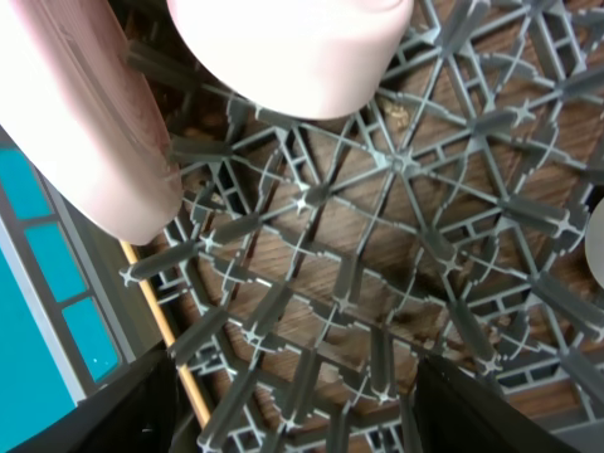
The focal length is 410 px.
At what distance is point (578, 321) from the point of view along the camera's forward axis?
229 millimetres

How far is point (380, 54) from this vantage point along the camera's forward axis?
18.4 cm

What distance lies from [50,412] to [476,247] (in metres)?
0.381

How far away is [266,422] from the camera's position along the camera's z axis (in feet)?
1.036

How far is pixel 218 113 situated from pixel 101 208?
0.161m

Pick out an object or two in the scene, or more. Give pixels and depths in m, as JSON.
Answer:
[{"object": "plate", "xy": [61, 115], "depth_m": 0.117}, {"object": "bowl", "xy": [292, 52], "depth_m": 0.166}, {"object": "chopstick", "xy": [166, 329], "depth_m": 0.300}]

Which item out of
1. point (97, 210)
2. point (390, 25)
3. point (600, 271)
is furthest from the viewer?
point (600, 271)

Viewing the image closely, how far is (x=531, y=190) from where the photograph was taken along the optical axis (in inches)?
10.17

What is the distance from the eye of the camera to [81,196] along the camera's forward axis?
13.4 centimetres

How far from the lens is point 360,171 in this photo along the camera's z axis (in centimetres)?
27.1

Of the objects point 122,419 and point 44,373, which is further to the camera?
point 44,373

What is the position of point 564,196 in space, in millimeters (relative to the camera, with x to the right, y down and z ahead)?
(163, -18, 255)

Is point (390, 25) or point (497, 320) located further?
point (497, 320)

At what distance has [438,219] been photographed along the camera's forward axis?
26.4 centimetres

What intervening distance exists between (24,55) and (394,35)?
14.2cm

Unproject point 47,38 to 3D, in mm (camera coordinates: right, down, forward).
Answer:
(-70, -52, 110)

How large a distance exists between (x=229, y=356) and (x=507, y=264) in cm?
20.4

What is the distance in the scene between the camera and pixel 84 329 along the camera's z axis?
33.8 cm
